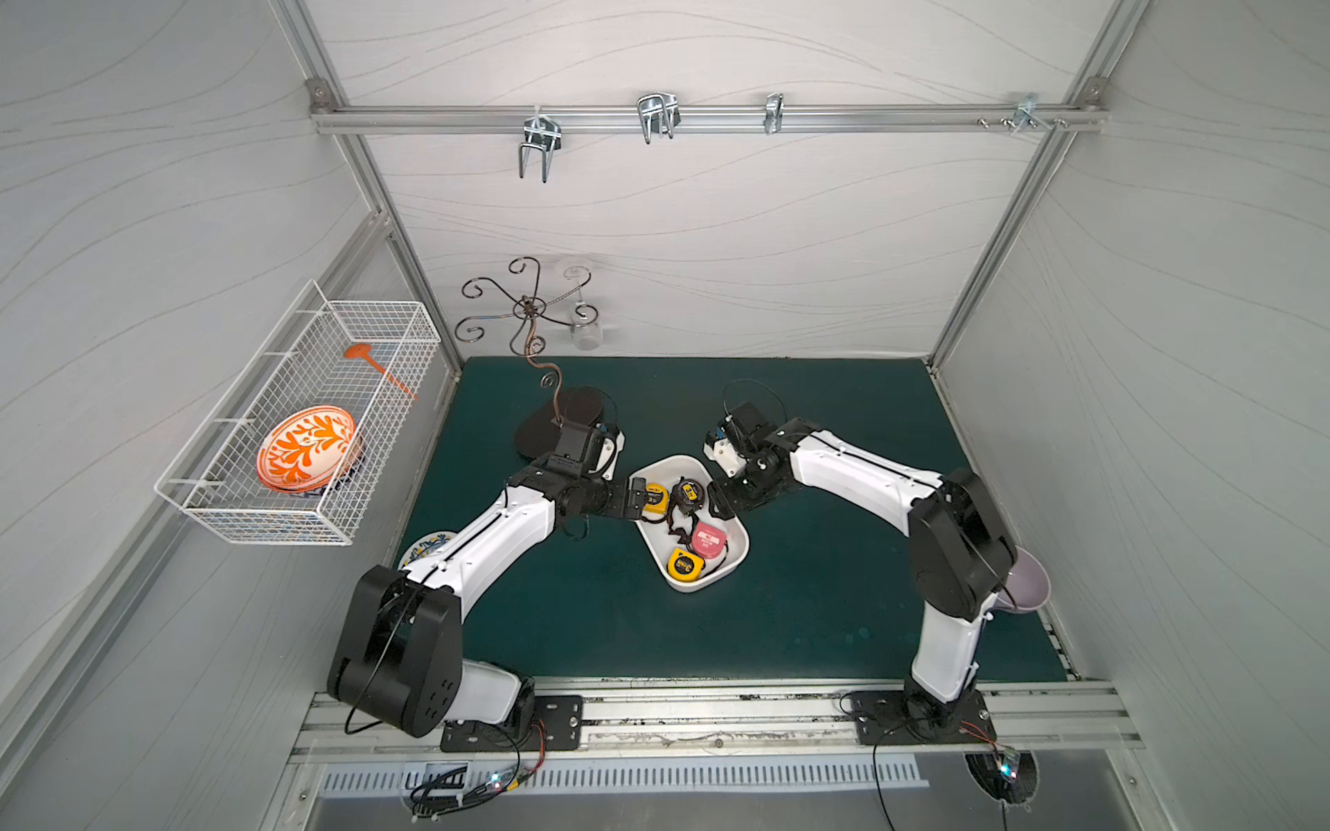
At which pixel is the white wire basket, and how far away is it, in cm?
(301, 444), 64.6 cm
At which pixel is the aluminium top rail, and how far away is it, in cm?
(648, 118), 77.6 cm
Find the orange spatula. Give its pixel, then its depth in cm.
(361, 352), 79.5 cm
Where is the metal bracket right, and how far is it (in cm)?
(1028, 111), 78.0 cm
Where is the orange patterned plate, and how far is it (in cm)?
(303, 452), 64.5 cm
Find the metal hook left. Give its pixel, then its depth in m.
(542, 132), 0.796 m
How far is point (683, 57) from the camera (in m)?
0.778
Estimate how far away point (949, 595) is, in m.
0.506
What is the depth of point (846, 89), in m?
0.810
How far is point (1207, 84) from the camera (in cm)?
65.3
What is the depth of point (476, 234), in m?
0.995
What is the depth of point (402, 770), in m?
0.709
